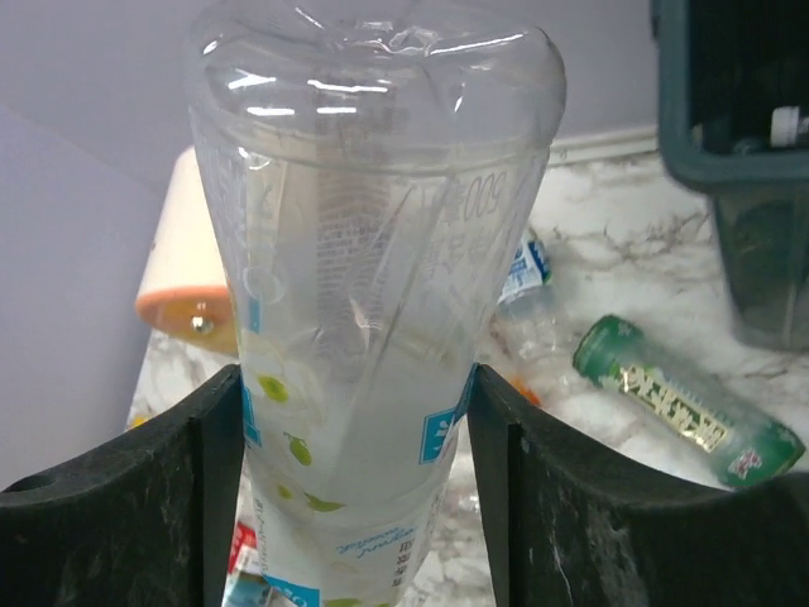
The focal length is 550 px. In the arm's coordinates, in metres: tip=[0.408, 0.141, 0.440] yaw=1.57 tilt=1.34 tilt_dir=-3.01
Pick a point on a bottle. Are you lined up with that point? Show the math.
Bottle: pixel (748, 448)
Where the gripper would land if it went straight down: (358, 374)
Error right in the image ≈ 0.108 m
Error up in the image ≈ 0.023 m (measured parallel to the ground, though from here the point appears below the landing spot)
Image right, in the arm's axes = (cos(yaw), sin(yaw)) = (cos(1.57), sin(1.57)) = (0.001, 1.000)
Image up, in the arm's axes = (-sin(yaw), cos(yaw)) = (-1.000, 0.001)
Move = error right × image right + error up × image up = 0.108 × (0.001, 1.000) + 0.023 × (-1.000, 0.001) = (-0.023, 0.108) m
Target = tip + move = (0.408, 0.141) + (-0.023, 0.108) = (0.385, 0.249) m
Distance to move = √((-0.023)² + 0.108²) = 0.110 m
Lined up (within 0.02 m)? 0.110 ≥ 0.02, so no
